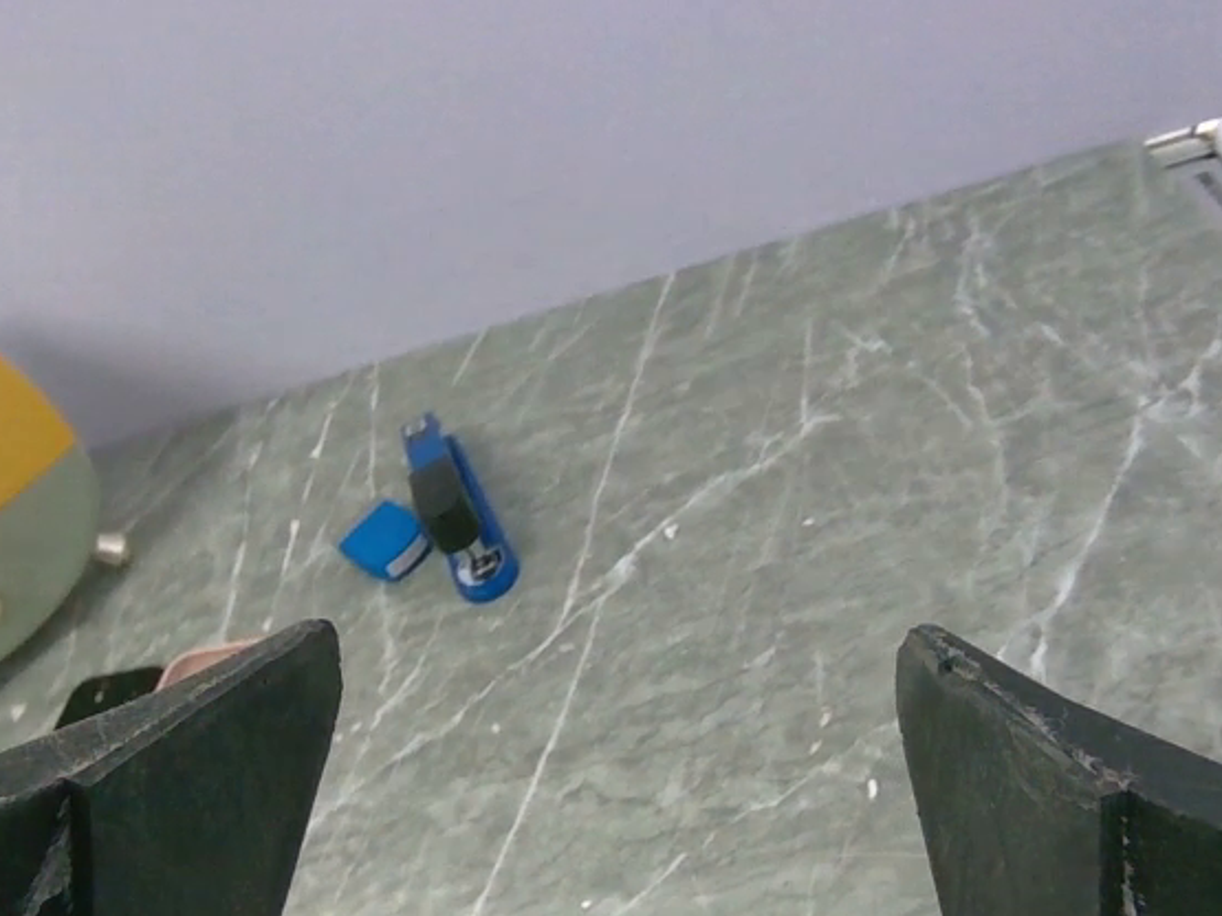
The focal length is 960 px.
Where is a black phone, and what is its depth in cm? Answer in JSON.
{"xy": [108, 683], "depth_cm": 58.4}
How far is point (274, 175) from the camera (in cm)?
63.9
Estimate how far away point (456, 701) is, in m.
0.497
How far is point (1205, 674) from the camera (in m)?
0.383
